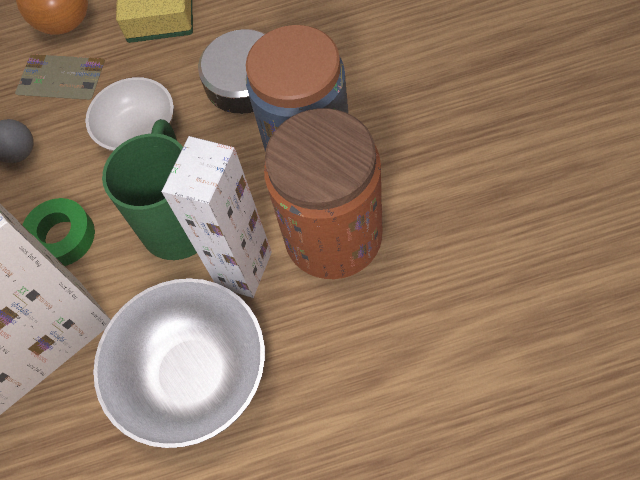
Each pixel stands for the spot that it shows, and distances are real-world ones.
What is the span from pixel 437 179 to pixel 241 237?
8.19 inches

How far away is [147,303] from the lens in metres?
0.594

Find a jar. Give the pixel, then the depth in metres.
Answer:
(326,191), 0.499 metres

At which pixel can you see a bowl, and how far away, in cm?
(127, 111), 71.6 cm

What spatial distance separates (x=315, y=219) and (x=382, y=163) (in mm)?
175

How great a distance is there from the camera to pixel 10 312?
51.1cm

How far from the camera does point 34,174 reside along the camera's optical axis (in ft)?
2.289

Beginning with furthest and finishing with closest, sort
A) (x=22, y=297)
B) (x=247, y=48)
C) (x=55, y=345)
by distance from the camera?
(x=247, y=48), (x=55, y=345), (x=22, y=297)

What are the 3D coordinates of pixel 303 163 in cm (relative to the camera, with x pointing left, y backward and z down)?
(1.2, -51.0, -5.5)

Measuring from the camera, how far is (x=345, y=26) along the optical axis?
0.745 metres

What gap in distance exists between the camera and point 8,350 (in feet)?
1.772

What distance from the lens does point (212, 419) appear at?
1.851 ft

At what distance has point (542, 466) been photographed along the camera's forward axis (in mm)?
537

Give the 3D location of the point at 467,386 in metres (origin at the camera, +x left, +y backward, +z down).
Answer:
(-0.119, -0.569, 0.118)

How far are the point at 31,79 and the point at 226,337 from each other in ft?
1.221

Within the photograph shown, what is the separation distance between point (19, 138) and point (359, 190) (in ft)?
1.196

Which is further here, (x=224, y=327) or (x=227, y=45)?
(x=227, y=45)

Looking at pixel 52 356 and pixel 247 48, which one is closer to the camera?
pixel 52 356

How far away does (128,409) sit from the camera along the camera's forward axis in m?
0.566
